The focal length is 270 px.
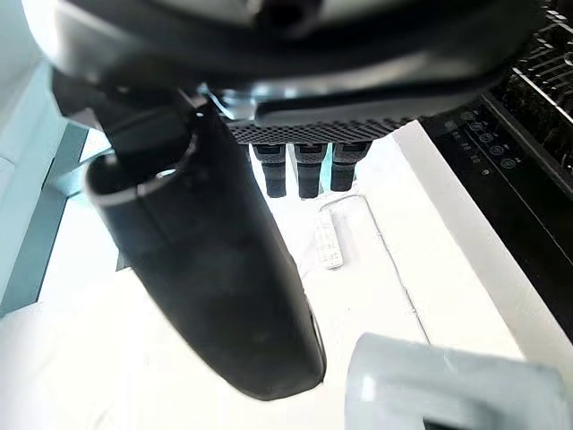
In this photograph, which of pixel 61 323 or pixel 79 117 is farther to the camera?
pixel 61 323

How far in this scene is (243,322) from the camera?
6.0cm

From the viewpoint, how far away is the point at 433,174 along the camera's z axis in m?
0.332

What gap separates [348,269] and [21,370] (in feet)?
4.947

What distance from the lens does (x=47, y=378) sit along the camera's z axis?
1.100 m

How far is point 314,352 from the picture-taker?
0.246ft

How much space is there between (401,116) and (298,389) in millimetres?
76

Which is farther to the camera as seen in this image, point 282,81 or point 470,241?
point 470,241

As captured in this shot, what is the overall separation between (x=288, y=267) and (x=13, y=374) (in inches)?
71.22

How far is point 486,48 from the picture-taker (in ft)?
0.151

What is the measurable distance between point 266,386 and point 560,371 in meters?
0.277

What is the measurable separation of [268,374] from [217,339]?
0.058 feet

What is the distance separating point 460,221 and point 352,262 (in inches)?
22.42

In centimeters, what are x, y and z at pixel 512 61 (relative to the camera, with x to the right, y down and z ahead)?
(4.3, -3.0, 5.1)

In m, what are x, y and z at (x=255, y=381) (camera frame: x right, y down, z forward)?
(-0.009, 0.042, 0.069)

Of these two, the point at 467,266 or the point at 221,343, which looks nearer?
the point at 221,343

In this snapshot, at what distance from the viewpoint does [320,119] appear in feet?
0.202

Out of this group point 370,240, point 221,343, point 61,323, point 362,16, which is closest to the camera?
point 362,16

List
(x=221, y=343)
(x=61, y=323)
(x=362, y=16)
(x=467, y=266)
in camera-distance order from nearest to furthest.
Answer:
(x=362, y=16) → (x=221, y=343) → (x=467, y=266) → (x=61, y=323)

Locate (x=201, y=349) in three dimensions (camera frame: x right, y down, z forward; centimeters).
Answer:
(-2.0, 3.0, 6.2)

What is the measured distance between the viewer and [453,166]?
13.83 inches

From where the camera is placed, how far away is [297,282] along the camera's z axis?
71mm

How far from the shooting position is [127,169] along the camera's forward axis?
0.053 meters
